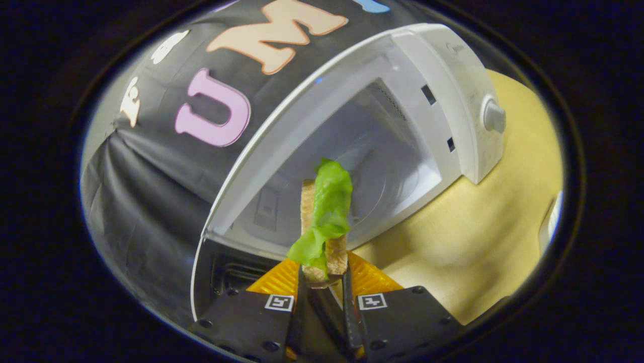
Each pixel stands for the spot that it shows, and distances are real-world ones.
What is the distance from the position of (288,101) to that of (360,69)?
0.06 m

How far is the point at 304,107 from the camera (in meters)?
0.10

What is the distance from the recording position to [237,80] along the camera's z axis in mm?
345

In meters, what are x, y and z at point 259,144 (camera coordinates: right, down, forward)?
(-0.047, -0.034, 0.109)

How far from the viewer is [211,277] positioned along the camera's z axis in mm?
120

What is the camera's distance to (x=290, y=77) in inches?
14.68

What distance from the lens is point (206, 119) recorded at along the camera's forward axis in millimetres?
411

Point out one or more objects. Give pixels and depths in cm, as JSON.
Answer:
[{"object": "sandwich", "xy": [324, 222], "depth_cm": 10.5}, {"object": "open microwave oven", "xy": [402, 126], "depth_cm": 16.5}]

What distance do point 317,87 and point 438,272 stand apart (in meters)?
0.29

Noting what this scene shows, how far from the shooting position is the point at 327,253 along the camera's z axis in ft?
0.35

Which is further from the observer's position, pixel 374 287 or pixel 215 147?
pixel 215 147

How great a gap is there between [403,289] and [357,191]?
0.731 feet

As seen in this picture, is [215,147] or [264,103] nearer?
[264,103]

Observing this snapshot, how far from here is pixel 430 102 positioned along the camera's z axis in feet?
0.34

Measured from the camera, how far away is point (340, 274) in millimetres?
97

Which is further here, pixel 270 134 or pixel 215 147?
pixel 215 147

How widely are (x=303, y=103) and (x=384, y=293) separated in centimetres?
14.0

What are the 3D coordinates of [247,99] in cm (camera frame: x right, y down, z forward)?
(-24.0, -30.8, 39.9)
